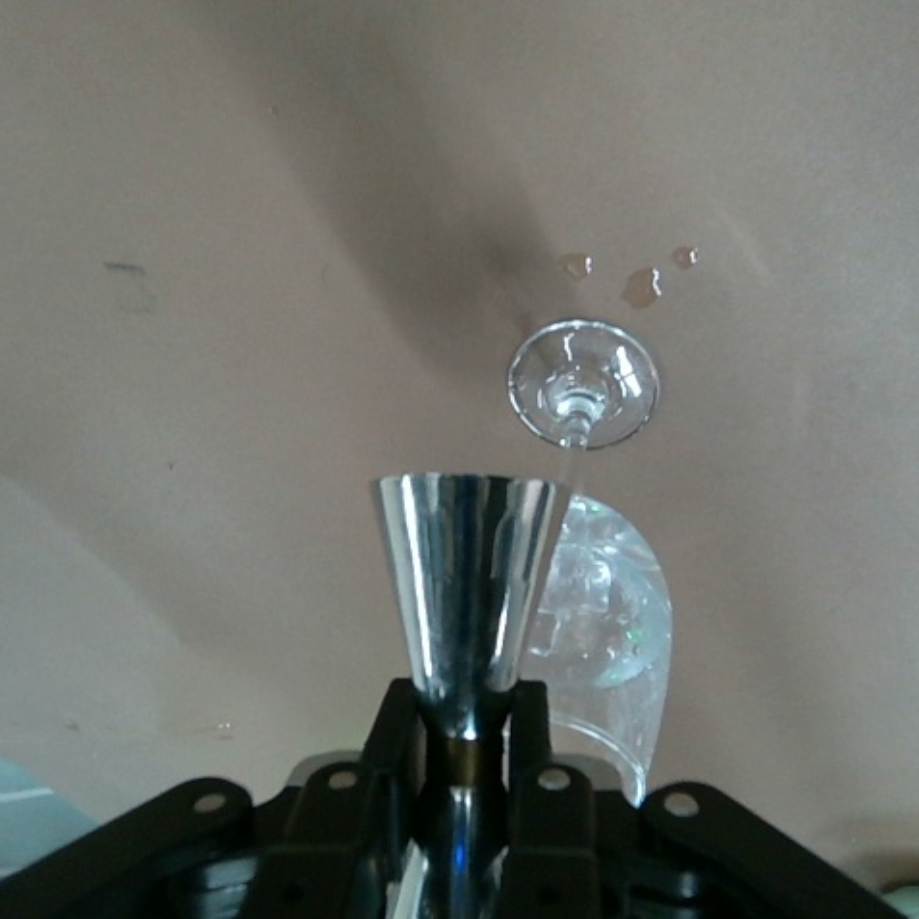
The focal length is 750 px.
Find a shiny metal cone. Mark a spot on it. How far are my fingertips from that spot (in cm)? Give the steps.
Where the fingertips would meet: at (465, 752), depth ≈ 16.4 cm
Shiny metal cone: at (471, 538), depth ≈ 13.6 cm
Forward = object depth - fingertip depth = 13.6 - 16.4 = -2.8 cm
Right of the fingertips ≈ 0.3 cm
Down from the fingertips ≈ -5.0 cm
Distance = √(forward² + right² + down²) = √((-2.8)² + 0.3² + (-5.0)²) = 5.7 cm
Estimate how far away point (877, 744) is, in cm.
48.6
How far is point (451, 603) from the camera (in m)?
0.14
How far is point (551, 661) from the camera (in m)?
0.24
